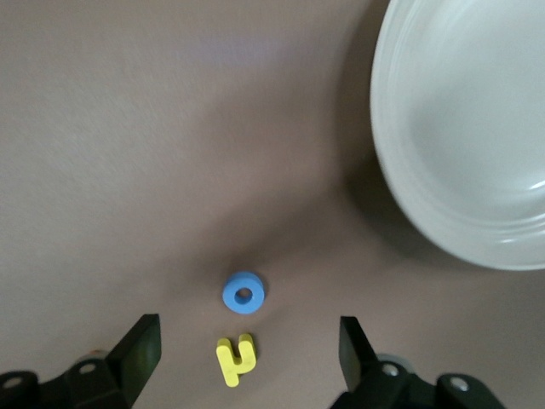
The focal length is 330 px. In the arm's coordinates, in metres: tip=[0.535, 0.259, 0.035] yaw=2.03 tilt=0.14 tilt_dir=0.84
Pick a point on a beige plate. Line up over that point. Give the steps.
Beige plate: pixel (460, 128)
Where the gripper would land: (252, 289)
Error right in the picture ≈ 0.117 m
Error up in the picture ≈ 0.095 m
Picture right, in the arm's axes = (cos(yaw), sin(yaw)) = (cos(2.03), sin(2.03)) = (-0.443, 0.896)
Picture up, in the arm's axes = (-sin(yaw), cos(yaw)) = (-0.896, -0.443)
Move = error right × picture right + error up × picture up = 0.117 × (-0.443, 0.896) + 0.095 × (-0.896, -0.443) = (-0.137, 0.063) m
Target = tip + move = (0.535, 0.259) + (-0.137, 0.063) = (0.398, 0.322) m
Distance to move = √((-0.137)² + 0.063²) = 0.151 m
Lined up to begin with (within 0.02 m)? 0.151 ≥ 0.02, so no
